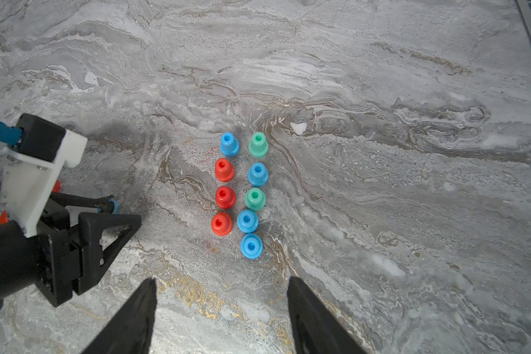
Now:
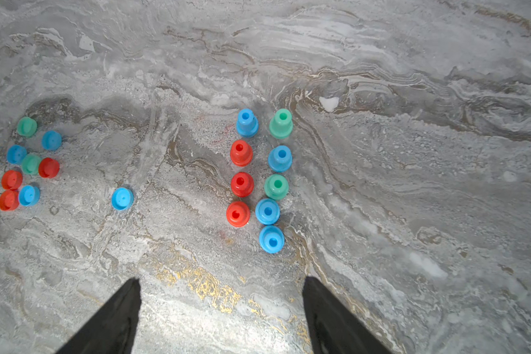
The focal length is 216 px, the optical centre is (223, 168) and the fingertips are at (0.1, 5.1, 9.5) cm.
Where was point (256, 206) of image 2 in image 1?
[237, 216]
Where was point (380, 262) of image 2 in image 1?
[347, 264]
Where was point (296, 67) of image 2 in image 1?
[271, 98]
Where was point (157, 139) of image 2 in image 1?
[150, 160]
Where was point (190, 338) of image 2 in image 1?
[177, 345]
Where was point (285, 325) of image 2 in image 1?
[265, 328]
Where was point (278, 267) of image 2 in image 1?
[259, 272]
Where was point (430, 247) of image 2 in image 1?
[389, 249]
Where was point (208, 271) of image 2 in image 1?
[195, 279]
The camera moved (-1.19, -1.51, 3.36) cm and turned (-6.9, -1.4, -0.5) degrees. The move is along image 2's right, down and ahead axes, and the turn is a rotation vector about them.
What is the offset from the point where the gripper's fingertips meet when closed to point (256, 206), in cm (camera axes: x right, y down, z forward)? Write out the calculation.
Same point in image 1: (237, 216)
Lens distortion: small
Corrected for the turn = (237, 216) rotated by (6.9, 1.4, 0.5) degrees = (242, 189)
Parallax in y = 189 - 206 = -17 px
Pixels from centre = 189 - 168 = 21 px
Depth = (focal length × move down - pixels from centre × move ahead) / parallax = (216 × (-1.51) - 21 × 3.36) / (-17) = (-326.16 - 70.56) / (-17) = -396.72 / (-17) = 23.3 cm
Right of the camera ≈ 3.6 cm
Down from the camera ≈ 3.8 cm
From the fingertips = (right, down, depth) - fingertips = (3.6, 3.8, 23.3) - (0.1, 5.1, 9.5) = (3.5, -1.3, 13.8) cm
Between the fingers? no
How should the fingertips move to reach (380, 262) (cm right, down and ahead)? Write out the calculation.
Same point in image 1: (347, 264)
Lens distortion: small
Corrected for the turn = (347, 264) rotated by (6.9, 1.4, 0.5) degrees = (348, 236)
Parallax in x = 348 - 380 = -32 px
Pixels from centre = 348 - 223 = 125 px
Depth = (focal length × move right - pixels from centre × move ahead) / parallax = (216 × (-1.19) - 125 × 3.36) / (-32) = (-257.04 - 420) / (-32) = -677.04 / (-32) = 21.2 cm
Right of the camera ≈ 15.5 cm
Down from the camera ≈ 8.7 cm
From the fingertips = (right, down, depth) - fingertips = (15.5, 8.7, 21.2) - (0.1, 5.1, 9.5) = (15.4, 3.6, 11.7) cm
Between the fingers? no
